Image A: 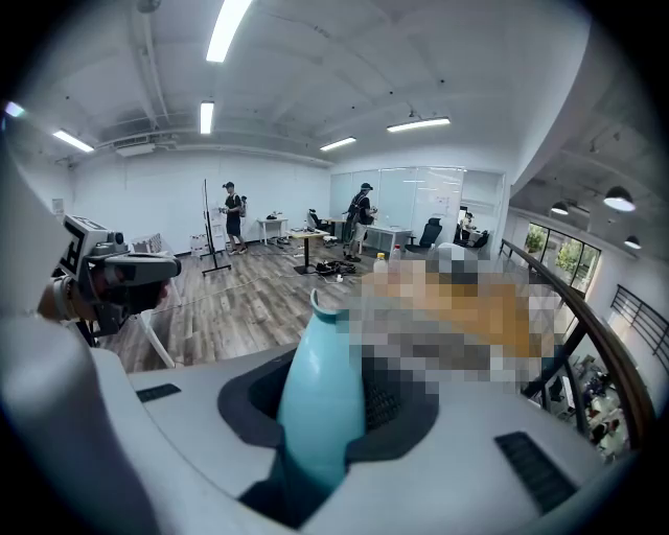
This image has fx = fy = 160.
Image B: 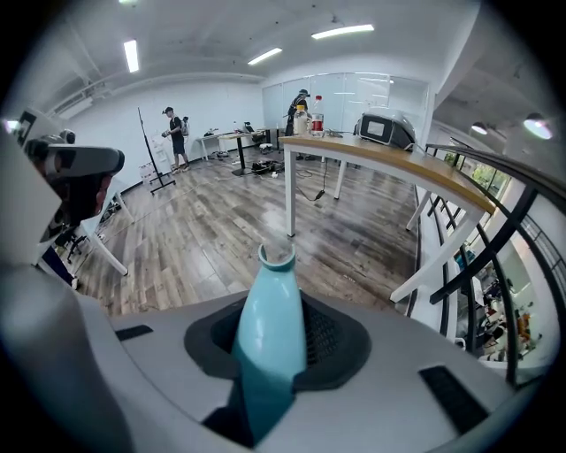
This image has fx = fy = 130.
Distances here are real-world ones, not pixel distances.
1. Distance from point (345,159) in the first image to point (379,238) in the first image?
3.12 metres
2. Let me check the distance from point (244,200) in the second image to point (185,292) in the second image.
1.23 metres
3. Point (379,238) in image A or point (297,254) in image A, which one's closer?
point (297,254) in image A
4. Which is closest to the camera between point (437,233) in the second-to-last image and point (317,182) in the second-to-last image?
point (437,233) in the second-to-last image
